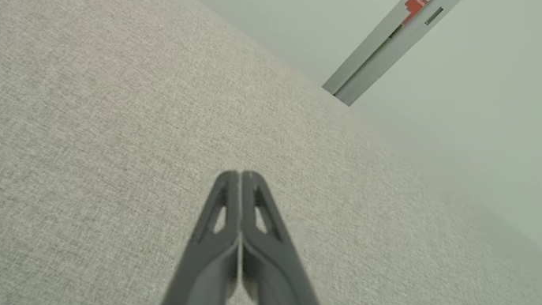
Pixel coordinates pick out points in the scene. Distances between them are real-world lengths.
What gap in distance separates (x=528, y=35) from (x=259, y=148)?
0.67 m

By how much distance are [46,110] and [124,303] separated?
0.363ft

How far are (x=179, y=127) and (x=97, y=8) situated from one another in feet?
0.41

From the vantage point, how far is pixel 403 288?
0.934ft

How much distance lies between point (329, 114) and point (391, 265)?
0.18 m

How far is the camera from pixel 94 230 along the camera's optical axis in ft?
0.56

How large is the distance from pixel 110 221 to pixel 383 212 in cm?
23.5

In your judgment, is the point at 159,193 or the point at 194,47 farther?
the point at 194,47

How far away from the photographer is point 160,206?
0.20 meters

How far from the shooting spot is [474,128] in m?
0.83

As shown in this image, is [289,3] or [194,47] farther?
[289,3]

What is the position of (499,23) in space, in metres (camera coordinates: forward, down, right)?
(0.715, -0.226, 0.397)

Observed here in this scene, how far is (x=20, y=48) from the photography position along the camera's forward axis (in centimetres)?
21.0

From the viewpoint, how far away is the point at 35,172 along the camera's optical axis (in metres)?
0.17

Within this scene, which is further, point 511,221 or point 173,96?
point 511,221

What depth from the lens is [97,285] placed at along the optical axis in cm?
15.7

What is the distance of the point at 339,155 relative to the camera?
357mm

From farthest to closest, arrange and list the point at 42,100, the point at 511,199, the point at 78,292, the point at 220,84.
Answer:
the point at 511,199 → the point at 220,84 → the point at 42,100 → the point at 78,292

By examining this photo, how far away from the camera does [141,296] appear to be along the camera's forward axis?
16.6 centimetres

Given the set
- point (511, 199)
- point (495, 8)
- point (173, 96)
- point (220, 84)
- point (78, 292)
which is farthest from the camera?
point (511, 199)

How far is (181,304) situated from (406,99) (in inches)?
32.06

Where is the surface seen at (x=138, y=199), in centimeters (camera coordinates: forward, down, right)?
(19.4, 2.4, -6.9)

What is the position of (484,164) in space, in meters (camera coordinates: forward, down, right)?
(0.884, 0.027, 0.460)
